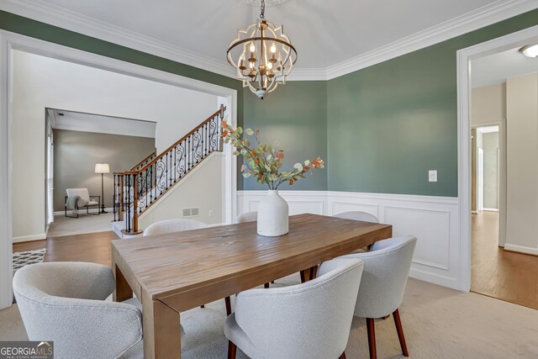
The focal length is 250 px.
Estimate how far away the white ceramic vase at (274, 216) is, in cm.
175.9
